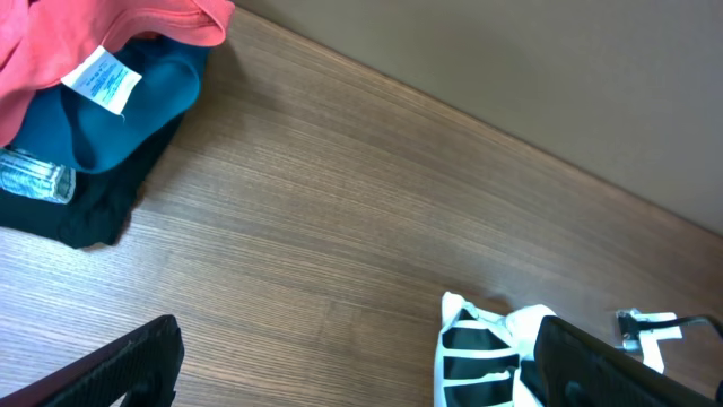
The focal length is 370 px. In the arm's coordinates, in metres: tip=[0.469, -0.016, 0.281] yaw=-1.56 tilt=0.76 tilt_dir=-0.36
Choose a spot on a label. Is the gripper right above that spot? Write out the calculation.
Label: at (102, 79)
Going straight down, the gripper lands at: (264, 304)
Gap right in the image ≈ -0.129 m
Gap up in the image ≈ 0.150 m
Image right, in the arm's axes = (cos(yaw), sin(yaw)) = (cos(-1.56), sin(-1.56)) = (0.011, -1.000)
Image up, in the arm's axes = (-sin(yaw), cos(yaw)) = (1.000, 0.011)
Move = gap right * image right + gap up * image up = -0.129 * (0.011, -1.000) + 0.150 * (1.000, 0.011) = (0.149, 0.131) m
Goal = tip + move = (0.469, -0.016) + (0.149, 0.131) = (0.618, 0.115) m
Distance to move = sqrt(0.149^2 + 0.131^2) = 0.198 m
Lined up (within 0.02 m)? 0.198 >= 0.02, so no
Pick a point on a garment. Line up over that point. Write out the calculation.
Garment: at (57, 33)
Going straight down, the gripper lands at: (264, 304)
Gap right in the image ≈ -0.149 m
Gap up in the image ≈ 0.166 m
Image right, in the arm's axes = (cos(yaw), sin(yaw)) = (cos(-1.56), sin(-1.56)) = (0.011, -1.000)
Image up, in the arm's axes = (-sin(yaw), cos(yaw)) = (1.000, 0.011)
Move = gap right * image right + gap up * image up = -0.149 * (0.011, -1.000) + 0.166 * (1.000, 0.011) = (0.164, 0.151) m
Goal = tip + move = (0.469, -0.016) + (0.164, 0.151) = (0.633, 0.135) m
Distance to move = sqrt(0.164^2 + 0.151^2) = 0.223 m
Lined up before the move (within 0.02 m)? 0.223 >= 0.02, so no
